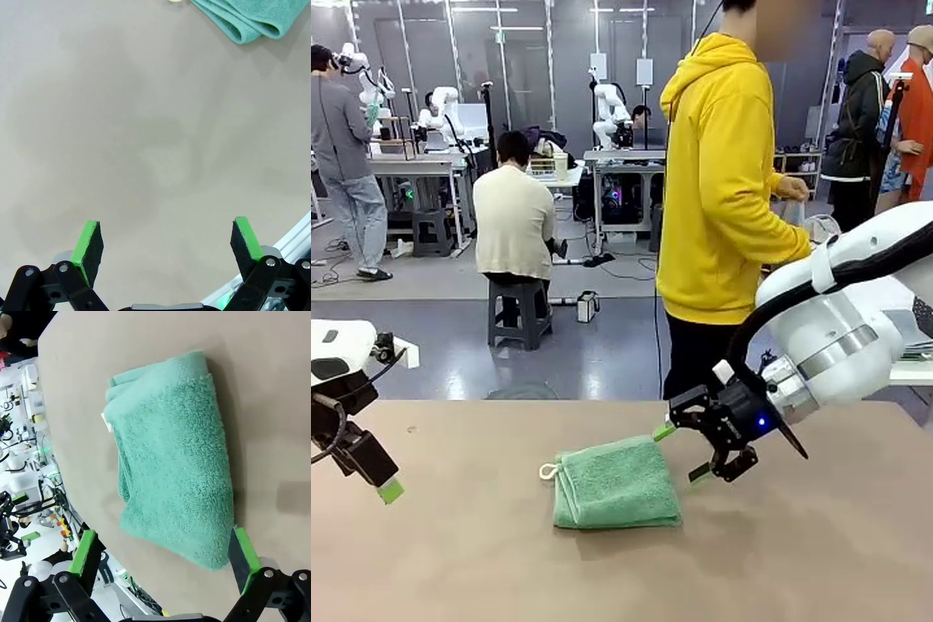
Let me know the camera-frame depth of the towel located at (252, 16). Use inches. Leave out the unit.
10.3
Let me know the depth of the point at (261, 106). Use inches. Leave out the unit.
11.1
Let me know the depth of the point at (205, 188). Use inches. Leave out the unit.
11.4
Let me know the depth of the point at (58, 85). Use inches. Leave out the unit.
10.7
